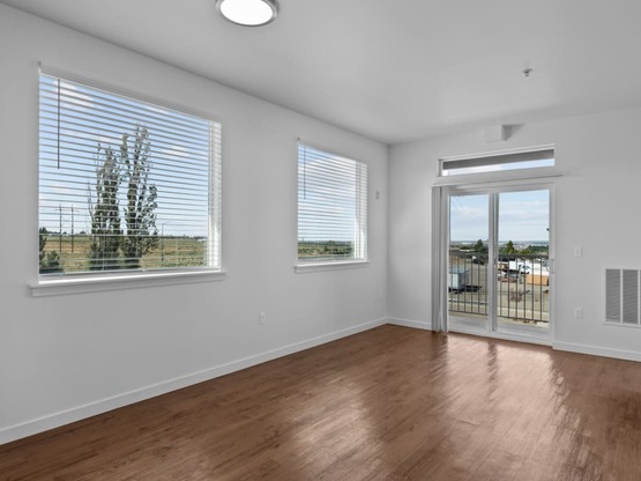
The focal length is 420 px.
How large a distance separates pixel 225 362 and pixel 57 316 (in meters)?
1.59

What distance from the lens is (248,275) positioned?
427 centimetres

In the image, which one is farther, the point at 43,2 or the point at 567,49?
the point at 567,49

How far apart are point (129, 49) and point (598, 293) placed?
5.30m

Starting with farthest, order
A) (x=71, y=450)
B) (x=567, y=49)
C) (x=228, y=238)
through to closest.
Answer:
(x=228, y=238), (x=567, y=49), (x=71, y=450)

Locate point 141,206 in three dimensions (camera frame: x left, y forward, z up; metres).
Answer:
(1.46, 3.44, 0.28)

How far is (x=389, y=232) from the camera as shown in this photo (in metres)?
6.46

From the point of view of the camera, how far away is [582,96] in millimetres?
4232

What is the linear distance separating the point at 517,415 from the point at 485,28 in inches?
110

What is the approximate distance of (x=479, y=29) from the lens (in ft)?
9.58

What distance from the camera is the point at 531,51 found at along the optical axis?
3.24m

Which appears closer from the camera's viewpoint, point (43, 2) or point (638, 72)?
point (43, 2)

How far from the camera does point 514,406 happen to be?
129 inches

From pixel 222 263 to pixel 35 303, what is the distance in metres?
1.55

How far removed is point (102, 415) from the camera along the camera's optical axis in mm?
3077

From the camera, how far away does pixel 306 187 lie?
197 inches

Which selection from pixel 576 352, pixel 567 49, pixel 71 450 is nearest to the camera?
pixel 71 450

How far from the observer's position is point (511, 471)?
2.37 m

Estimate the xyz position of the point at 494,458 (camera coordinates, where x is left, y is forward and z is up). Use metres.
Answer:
(-1.04, 2.50, -1.29)

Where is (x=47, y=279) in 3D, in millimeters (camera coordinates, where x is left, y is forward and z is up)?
(1875, 2906, -266)

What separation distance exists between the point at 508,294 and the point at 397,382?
8.31ft

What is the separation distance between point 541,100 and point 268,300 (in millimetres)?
3523
